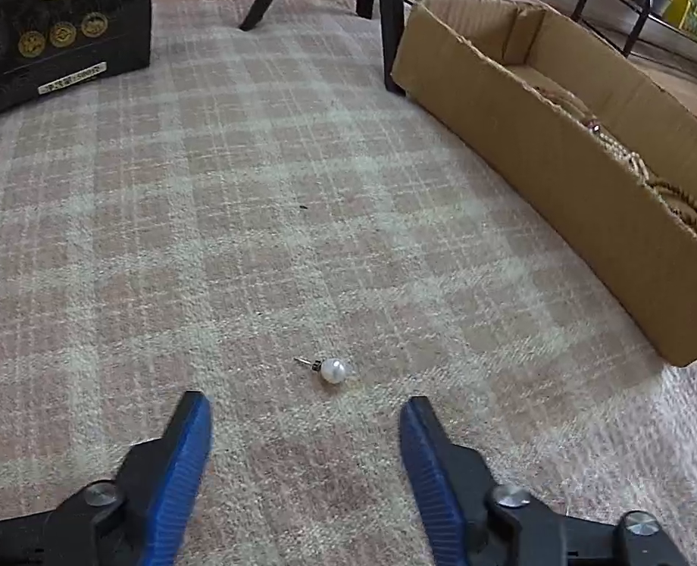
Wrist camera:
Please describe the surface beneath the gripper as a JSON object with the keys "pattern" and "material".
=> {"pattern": "plaid", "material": "fabric"}
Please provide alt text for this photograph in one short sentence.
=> A gripper with blue-lined fingers is poised over a small pearl-like item near an open cardboard box.
Would you say the blanket at (72, 264) lies more than 280 millimetres from where the camera is? True or false?
=> false
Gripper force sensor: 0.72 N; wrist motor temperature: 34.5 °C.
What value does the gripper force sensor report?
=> 0.72 N
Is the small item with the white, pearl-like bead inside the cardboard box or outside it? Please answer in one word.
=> Outside
